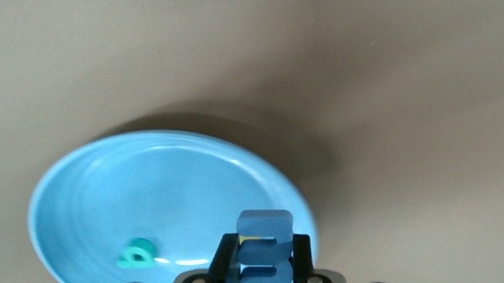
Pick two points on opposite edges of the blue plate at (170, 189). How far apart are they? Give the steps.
Real size ≈ 18.0 cm
Opposite edges: (32, 238), (289, 180)
Size in the image = √((289 − 32)² + (238 − 180)²) = 263 px
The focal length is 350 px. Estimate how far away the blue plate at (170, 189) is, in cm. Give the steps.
Depth = focal length × real size ÷ size in the image = 350 × 18.0 ÷ 263 = 24.0 cm
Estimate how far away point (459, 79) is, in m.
0.224
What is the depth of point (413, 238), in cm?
29.1
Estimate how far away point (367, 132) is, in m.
0.240
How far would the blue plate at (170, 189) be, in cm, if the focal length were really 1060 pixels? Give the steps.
Depth = focal length × real size ÷ size in the image = 1060 × 18.0 ÷ 263 = 72.5 cm
